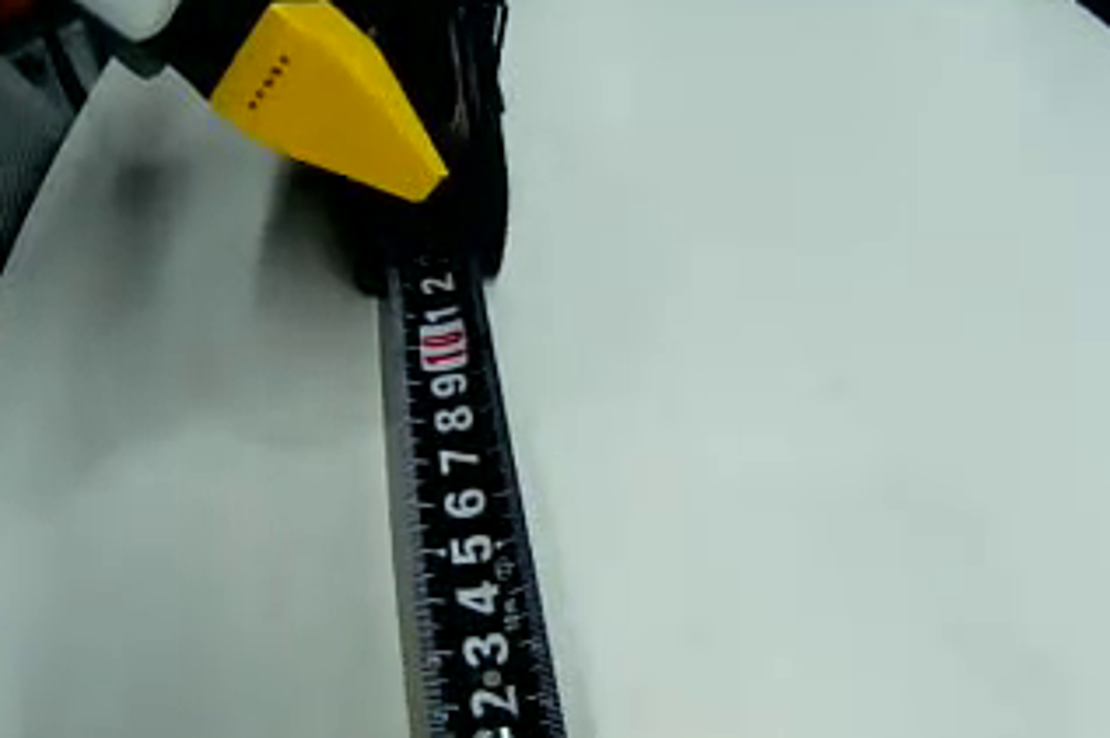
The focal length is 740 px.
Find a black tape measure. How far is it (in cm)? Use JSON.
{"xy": [477, 652], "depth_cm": 12.3}
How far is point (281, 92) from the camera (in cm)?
13.8
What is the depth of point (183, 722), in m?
0.135
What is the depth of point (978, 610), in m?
0.135
